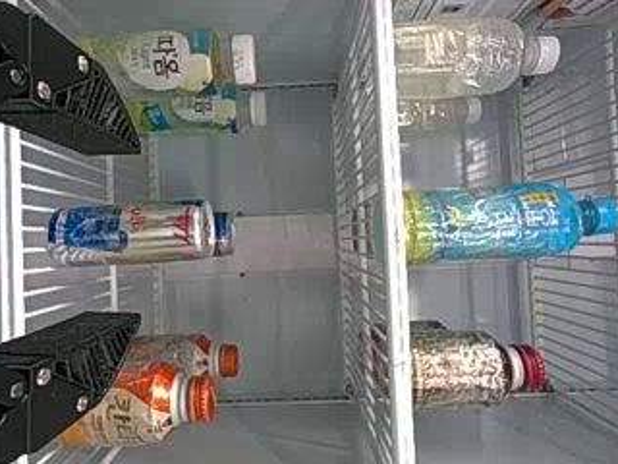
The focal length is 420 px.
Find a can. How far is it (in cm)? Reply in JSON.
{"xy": [149, 231], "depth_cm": 34.8}
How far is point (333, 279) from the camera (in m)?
0.636
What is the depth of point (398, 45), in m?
0.333
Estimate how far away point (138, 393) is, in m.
0.337
